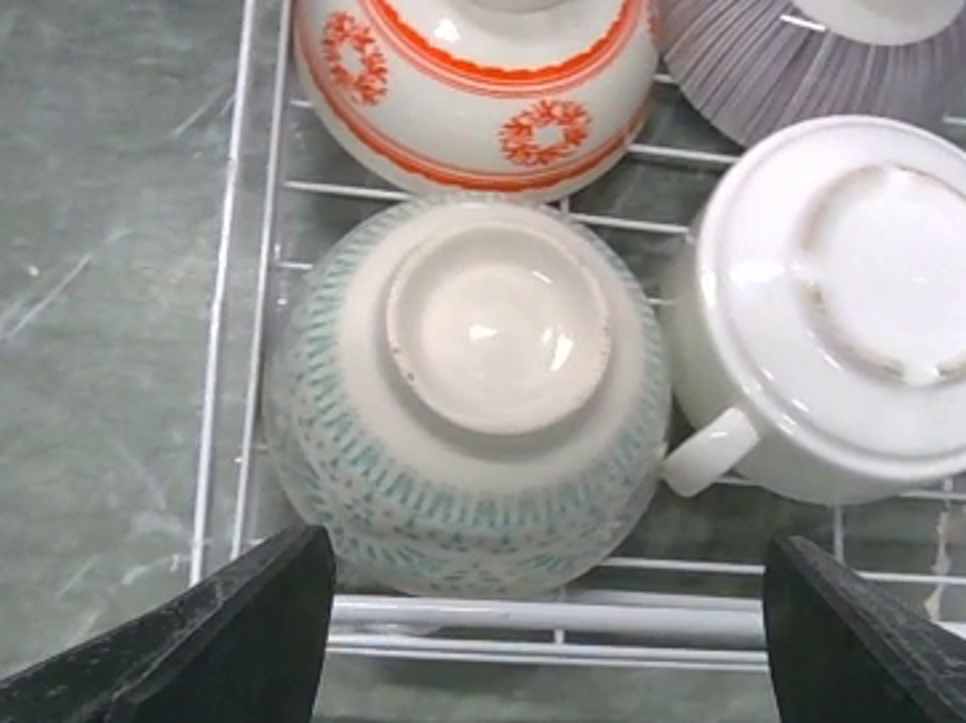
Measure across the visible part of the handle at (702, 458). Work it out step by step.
Physical size ≈ 2.7 cm
Edges: (670, 486), (748, 421)
Size in pixels = √((748 − 670)² + (486 − 421)²) = 102 px
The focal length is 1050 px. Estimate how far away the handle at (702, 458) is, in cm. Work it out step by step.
Distance from the camera = focal length × physical size / size in pixels = 1050 × 2.7 / 102 = 27.8 cm
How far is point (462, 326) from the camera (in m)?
0.242
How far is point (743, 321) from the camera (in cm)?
27.0
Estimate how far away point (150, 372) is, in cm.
32.8
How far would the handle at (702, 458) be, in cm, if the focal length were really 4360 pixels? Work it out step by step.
Distance from the camera = focal length × physical size / size in pixels = 4360 × 2.7 / 102 = 115.4 cm
